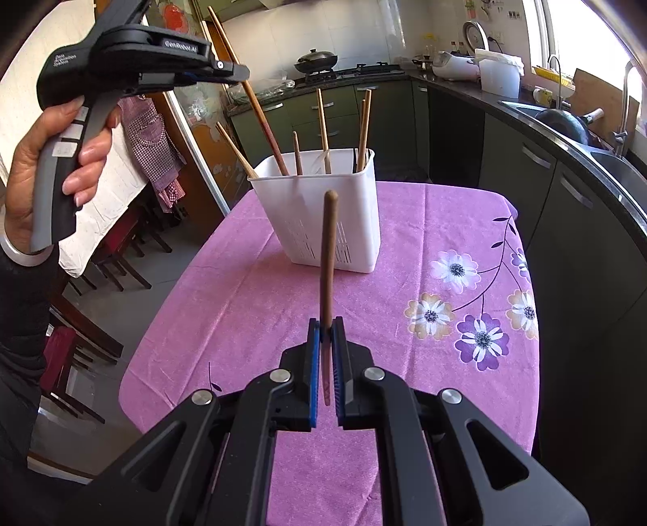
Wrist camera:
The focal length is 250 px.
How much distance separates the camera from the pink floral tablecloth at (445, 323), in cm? 26.7 cm
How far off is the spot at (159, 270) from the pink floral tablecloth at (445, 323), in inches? 81.2 in
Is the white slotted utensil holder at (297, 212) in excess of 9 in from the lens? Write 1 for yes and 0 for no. 1
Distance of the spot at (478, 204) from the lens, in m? 0.384 m
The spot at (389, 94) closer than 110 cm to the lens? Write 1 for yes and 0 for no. 0
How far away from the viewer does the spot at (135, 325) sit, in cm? 138.5 cm
